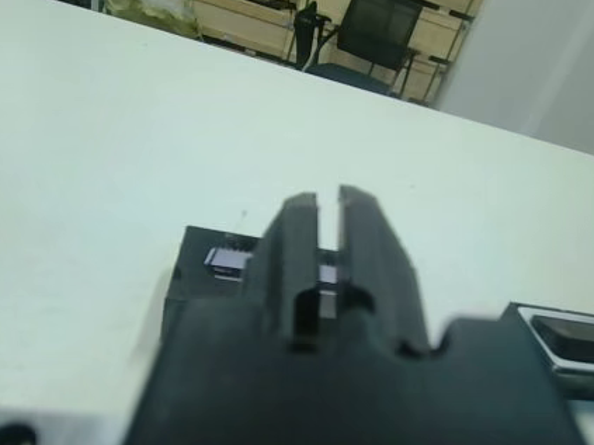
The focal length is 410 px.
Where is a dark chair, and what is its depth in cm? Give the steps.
Position in the image: (378, 34)
Edges: (297, 16), (409, 48)
Span in pixels = √((409 − 297)² + (48 − 16)²) = 116 px
Real span ≈ 69.9 cm
Depth = focal length × real span / span in pixels = 410 × 69.9 / 116 = 247.1 cm
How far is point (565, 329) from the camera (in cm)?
22.4
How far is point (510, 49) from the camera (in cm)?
266.7
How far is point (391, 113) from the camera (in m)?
0.627
